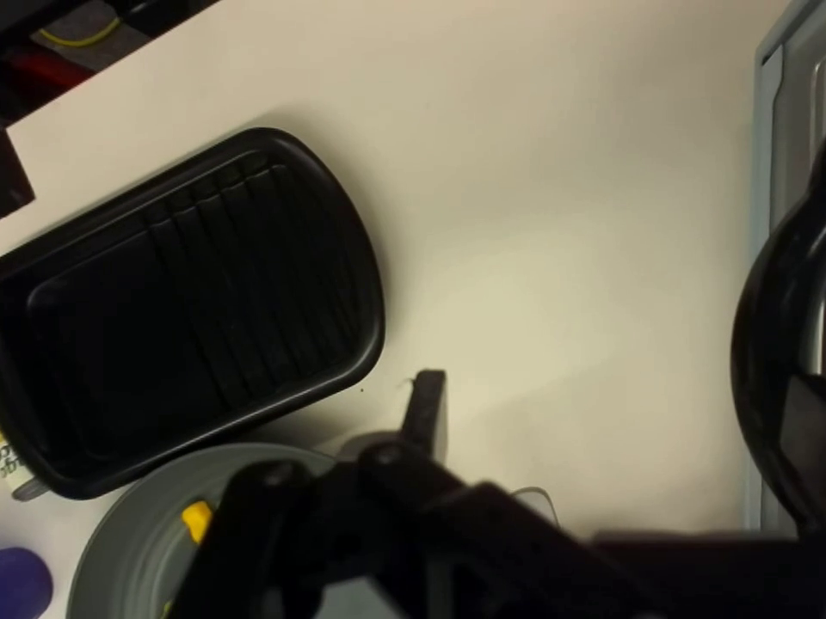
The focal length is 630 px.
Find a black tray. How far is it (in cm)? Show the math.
Position in the image: (176, 319)
Edge pixels: (116, 197), (234, 432)
Span in the image = sqrt((234 - 116)^2 + (432 - 197)^2) = 263 px
Physical span ≈ 15.2 cm
Distance from the camera = focal length * physical span / span in the image = 630 * 15.2 / 263 = 36.4 cm
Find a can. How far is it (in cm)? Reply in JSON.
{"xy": [27, 487], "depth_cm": 38.8}
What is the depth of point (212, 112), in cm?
38.6
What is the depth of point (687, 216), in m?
0.349
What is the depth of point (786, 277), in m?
0.170
